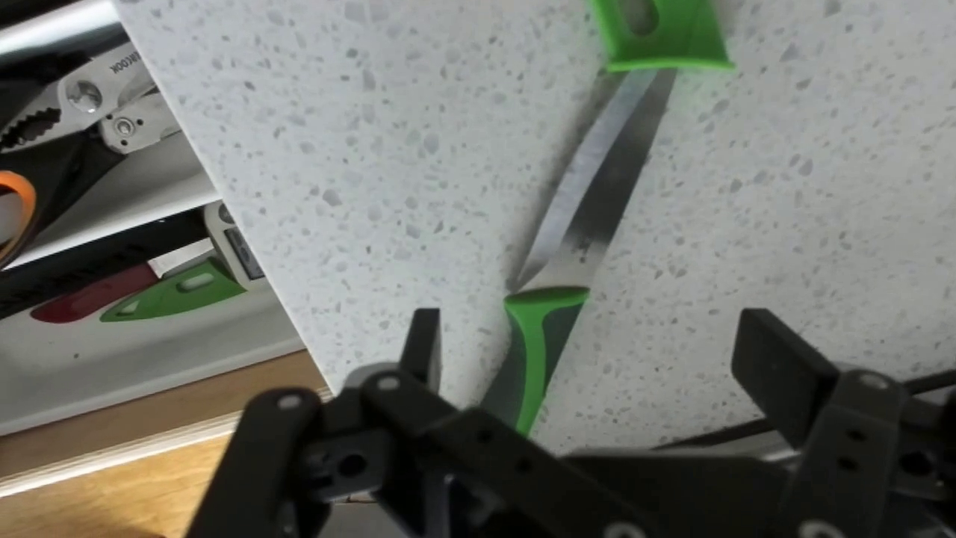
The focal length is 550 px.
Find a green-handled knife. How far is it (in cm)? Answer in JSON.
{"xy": [585, 210], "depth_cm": 16.0}
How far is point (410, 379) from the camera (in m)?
0.117
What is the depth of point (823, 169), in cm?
16.4
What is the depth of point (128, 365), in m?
0.350
